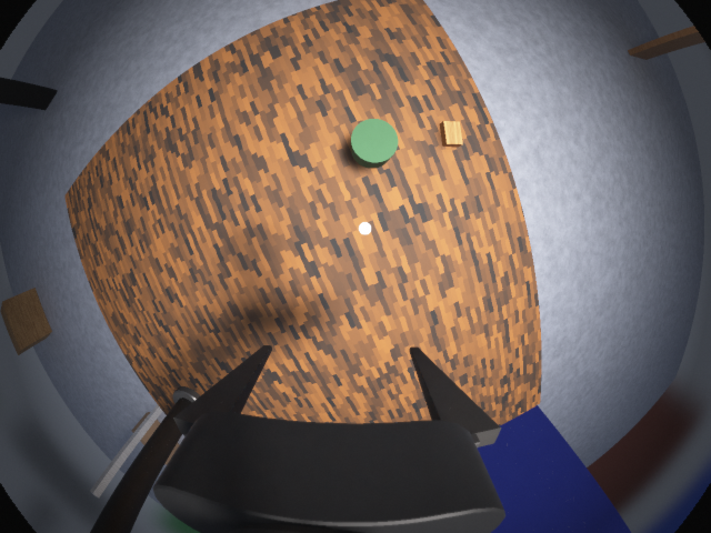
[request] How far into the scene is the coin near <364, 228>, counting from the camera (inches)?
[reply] 15.2 inches
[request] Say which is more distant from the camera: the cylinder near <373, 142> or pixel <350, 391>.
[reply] pixel <350, 391>
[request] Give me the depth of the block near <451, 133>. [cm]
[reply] 33.6 centimetres
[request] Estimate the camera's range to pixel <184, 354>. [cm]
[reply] 43.9 centimetres
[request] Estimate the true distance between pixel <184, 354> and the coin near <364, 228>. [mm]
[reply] 447 millimetres
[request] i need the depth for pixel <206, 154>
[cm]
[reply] 35.3 centimetres
